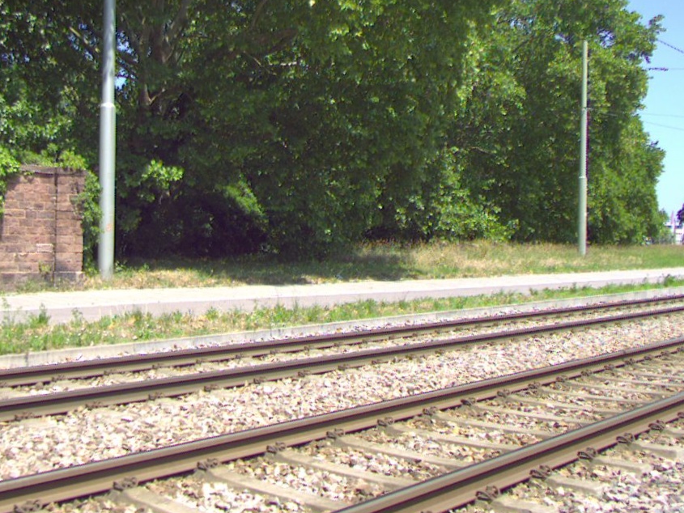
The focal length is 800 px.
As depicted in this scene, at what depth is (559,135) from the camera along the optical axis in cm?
4693

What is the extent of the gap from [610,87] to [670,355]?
1420 inches

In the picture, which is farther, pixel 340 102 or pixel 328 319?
pixel 340 102

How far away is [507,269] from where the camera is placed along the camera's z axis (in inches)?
1130

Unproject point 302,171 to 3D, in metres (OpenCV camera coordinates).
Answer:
(-1.36, -2.69, 26.92)

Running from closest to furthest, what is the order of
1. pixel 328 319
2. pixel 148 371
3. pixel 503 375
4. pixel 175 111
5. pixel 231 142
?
1. pixel 148 371
2. pixel 503 375
3. pixel 328 319
4. pixel 231 142
5. pixel 175 111

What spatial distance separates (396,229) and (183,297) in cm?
3761

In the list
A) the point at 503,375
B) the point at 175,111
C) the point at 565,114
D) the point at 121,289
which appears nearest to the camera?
the point at 503,375

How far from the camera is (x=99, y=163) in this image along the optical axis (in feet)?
54.9

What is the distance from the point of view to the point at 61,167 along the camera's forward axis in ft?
48.6

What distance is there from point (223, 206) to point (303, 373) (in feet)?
110

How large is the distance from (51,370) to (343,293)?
10217mm

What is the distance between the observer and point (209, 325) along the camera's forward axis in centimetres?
1102

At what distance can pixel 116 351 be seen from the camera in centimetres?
937

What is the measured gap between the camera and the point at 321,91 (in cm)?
2230

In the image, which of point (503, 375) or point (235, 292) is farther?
point (235, 292)

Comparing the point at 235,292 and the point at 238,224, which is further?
the point at 238,224

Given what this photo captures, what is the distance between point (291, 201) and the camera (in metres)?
23.2

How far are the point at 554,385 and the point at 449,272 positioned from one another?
17588mm

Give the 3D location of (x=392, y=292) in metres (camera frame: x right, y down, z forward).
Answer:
(1.01, 0.75, 18.09)

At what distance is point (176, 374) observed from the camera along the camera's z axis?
8290 mm

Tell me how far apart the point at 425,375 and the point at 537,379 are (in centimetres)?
106

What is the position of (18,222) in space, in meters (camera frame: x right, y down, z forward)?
(-6.03, -0.61, 14.26)
